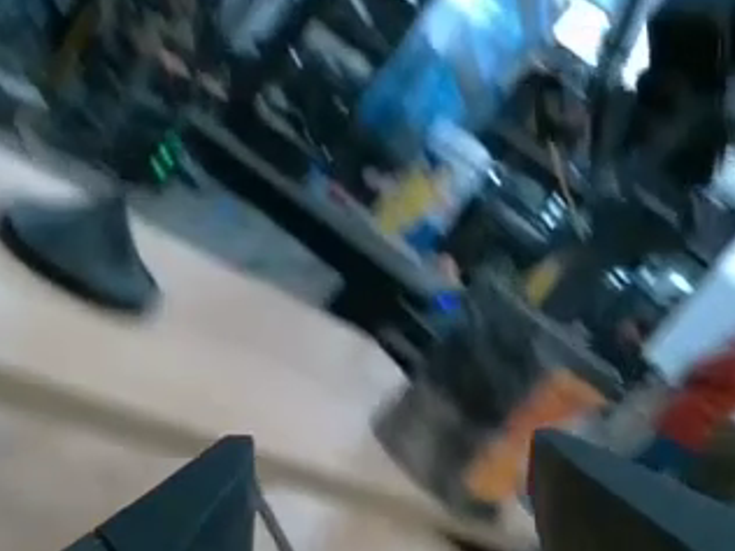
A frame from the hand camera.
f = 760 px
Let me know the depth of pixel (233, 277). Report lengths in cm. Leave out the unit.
43
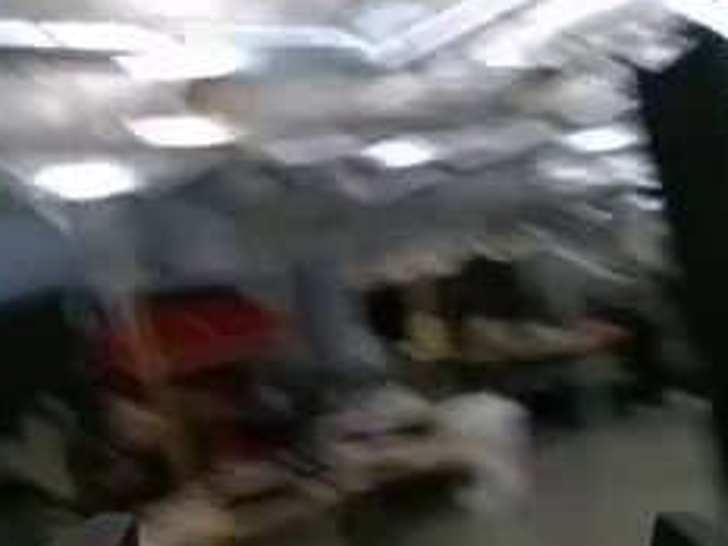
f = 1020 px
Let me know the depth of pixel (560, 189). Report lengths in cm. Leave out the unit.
497
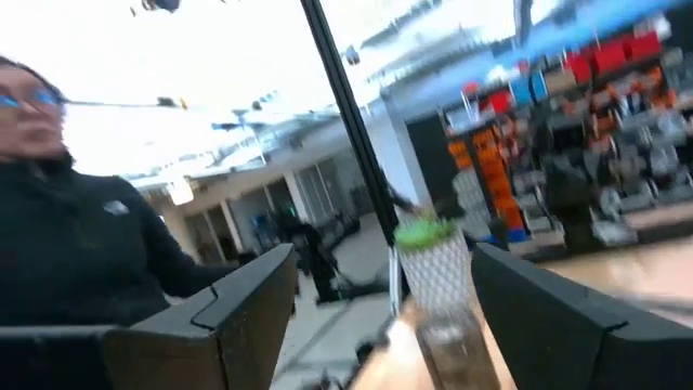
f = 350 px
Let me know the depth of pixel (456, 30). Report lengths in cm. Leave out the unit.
415
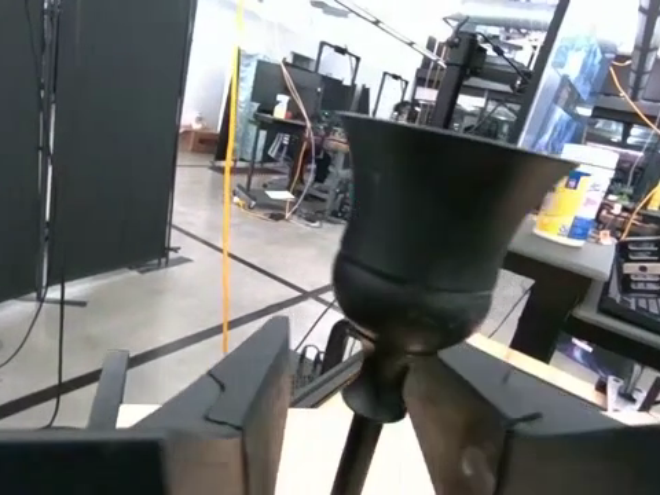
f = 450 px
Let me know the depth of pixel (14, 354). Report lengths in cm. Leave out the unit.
172
